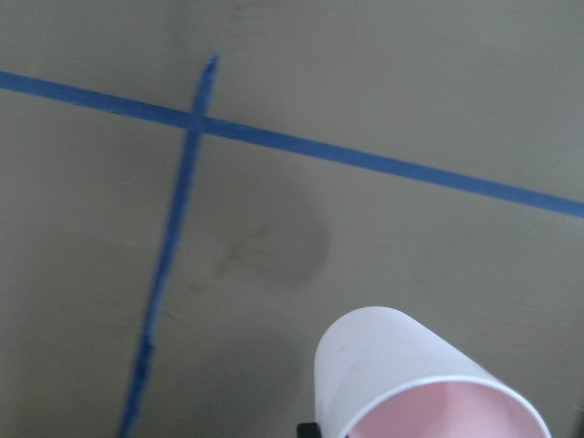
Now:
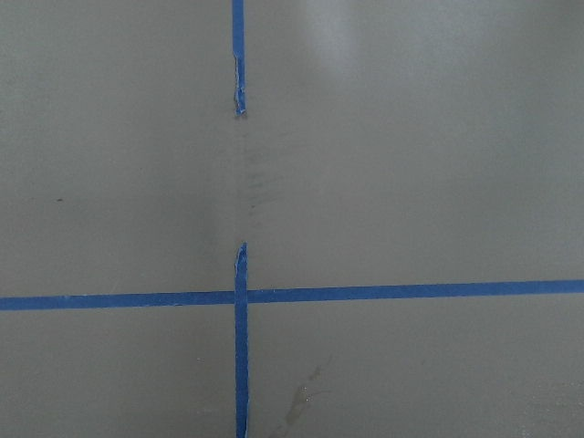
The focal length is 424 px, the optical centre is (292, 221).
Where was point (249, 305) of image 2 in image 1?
[204, 135]
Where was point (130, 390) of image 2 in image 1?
[39, 198]
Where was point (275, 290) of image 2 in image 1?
[238, 125]
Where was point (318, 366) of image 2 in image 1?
[268, 224]
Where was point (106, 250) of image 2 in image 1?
[29, 15]
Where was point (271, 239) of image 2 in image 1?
[248, 60]
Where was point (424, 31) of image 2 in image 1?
out of view
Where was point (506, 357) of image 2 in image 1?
[471, 263]
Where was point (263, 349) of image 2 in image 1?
[209, 191]
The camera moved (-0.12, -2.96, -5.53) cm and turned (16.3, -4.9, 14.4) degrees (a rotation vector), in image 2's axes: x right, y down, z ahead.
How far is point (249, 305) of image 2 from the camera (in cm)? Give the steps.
In image 1: (204, 135)
Lens distortion: small
Without the rotation = (204, 135) rotated by (-16.3, 4.9, -14.4) degrees = (239, 275)
Parallax in y = 275 - 305 = -30 px
Pixels from centre = 275 - 221 = 54 px
Depth = (focal length * move down - pixels from centre * move ahead) / parallax = (424 * (-2.96) - 54 * (-5.53)) / (-30) = (-1255.04 - (-298.62)) / (-30) = -956.42 / (-30) = 31.9 cm
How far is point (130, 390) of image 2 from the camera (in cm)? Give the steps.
In image 1: (39, 198)
Lens distortion: small
Without the rotation = (39, 198) rotated by (-16.3, 4.9, -14.4) degrees = (93, 378)
Parallax in x = 93 - 130 = -37 px
Pixels from centre = 93 - 292 = -199 px
Depth = (focal length * move right - pixels from centre * move ahead) / parallax = (424 * (-0.12) - (-199) * (-5.53)) / (-37) = (-50.88 - 1100.47) / (-37) = -1151.35 / (-37) = 31.1 cm
